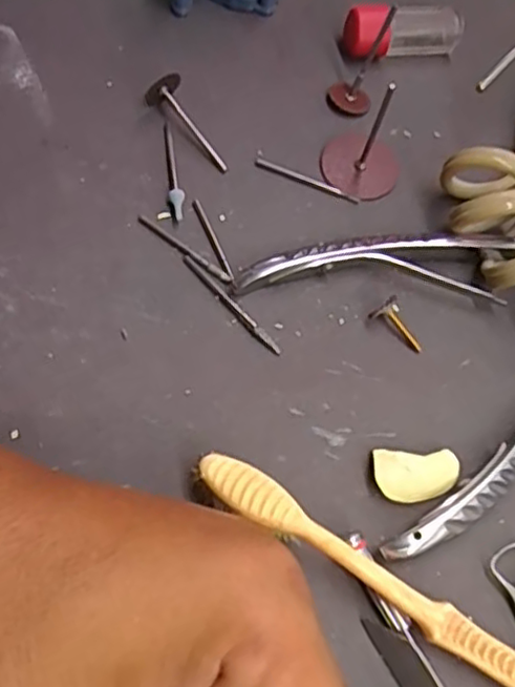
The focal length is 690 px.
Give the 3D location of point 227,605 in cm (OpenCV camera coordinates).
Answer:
(-0.6, 5.1, 13.7)

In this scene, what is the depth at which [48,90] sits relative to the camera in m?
0.28

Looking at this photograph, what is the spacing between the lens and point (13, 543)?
13.7 cm

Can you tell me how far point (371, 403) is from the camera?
0.763 feet

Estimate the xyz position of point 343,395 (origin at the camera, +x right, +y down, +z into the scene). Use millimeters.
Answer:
(29, 17, 232)

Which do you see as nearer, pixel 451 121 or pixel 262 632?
pixel 262 632

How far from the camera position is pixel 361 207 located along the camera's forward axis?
0.27m

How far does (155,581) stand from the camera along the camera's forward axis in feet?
0.45

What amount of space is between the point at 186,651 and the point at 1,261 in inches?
6.37

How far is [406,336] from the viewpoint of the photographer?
24.8 cm

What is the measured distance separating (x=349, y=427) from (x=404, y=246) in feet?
0.23

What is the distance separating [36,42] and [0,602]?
0.799 ft

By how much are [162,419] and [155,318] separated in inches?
1.53

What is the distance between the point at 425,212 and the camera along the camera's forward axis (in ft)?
0.91

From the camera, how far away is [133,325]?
0.24 meters

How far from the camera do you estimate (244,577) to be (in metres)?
0.14

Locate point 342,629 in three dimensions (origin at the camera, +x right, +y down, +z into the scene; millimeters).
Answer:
(25, 84, 207)

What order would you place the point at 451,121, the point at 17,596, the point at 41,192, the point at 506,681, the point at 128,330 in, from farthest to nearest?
1. the point at 451,121
2. the point at 41,192
3. the point at 128,330
4. the point at 506,681
5. the point at 17,596

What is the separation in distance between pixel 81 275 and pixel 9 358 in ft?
0.13

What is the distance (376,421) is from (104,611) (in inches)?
4.82

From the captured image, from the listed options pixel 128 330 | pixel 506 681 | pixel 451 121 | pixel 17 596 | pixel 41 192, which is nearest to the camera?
pixel 17 596

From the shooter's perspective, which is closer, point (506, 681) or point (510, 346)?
point (506, 681)
